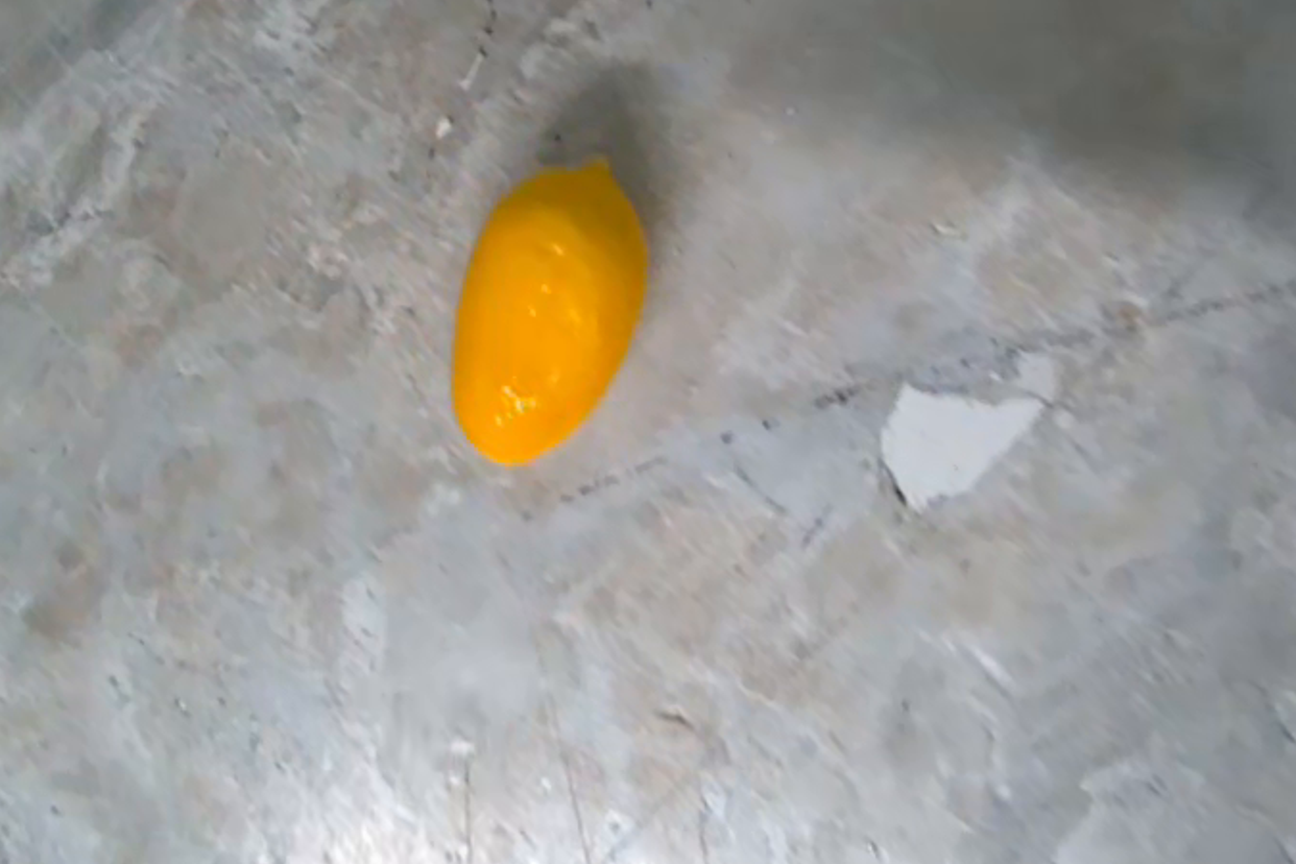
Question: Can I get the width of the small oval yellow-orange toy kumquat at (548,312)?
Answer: 2.2 centimeters

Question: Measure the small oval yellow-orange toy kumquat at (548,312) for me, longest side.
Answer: 3.8 centimeters

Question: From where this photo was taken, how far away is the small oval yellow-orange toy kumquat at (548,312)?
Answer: 15.9 centimeters

